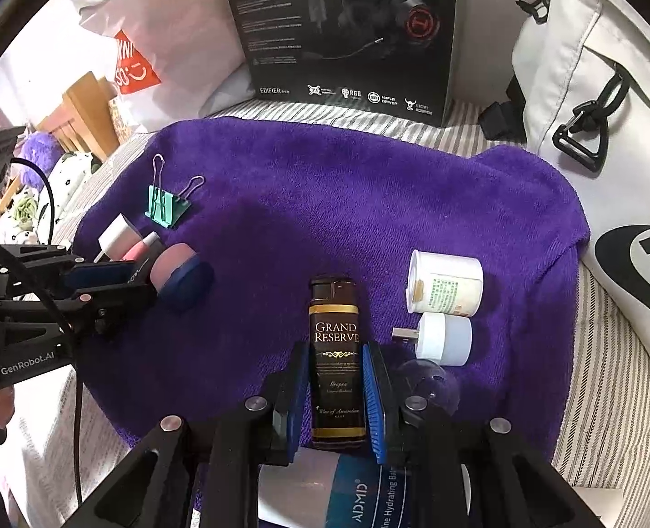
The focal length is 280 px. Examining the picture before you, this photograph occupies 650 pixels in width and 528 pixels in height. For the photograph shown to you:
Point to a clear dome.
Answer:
(426,381)

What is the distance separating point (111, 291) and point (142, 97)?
0.250 meters

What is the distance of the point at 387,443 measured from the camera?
0.206 feet

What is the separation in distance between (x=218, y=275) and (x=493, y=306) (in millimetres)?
156

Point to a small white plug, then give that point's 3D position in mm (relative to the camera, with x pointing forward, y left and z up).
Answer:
[444, 338], at (102, -48, -30)

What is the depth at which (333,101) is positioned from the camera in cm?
24.8

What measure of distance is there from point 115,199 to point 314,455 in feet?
0.804

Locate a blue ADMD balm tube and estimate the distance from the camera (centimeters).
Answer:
(353,502), 6.5 centimeters

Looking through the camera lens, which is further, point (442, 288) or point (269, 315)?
point (269, 315)

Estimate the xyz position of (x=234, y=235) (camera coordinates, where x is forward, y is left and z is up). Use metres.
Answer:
(0.174, 0.058, 0.019)

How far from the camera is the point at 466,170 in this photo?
0.453 feet

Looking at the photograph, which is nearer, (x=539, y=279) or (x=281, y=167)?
(x=539, y=279)

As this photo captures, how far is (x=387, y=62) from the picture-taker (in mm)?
187

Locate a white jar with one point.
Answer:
(444, 288)

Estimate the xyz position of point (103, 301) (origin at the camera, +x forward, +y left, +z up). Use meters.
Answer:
(0.121, 0.126, -0.019)

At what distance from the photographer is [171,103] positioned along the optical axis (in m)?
0.248

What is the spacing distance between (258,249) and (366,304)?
7.2 centimetres

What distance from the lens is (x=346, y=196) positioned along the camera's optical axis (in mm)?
174

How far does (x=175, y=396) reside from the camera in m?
0.125

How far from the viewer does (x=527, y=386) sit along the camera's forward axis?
0.299 feet

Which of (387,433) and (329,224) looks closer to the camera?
(387,433)
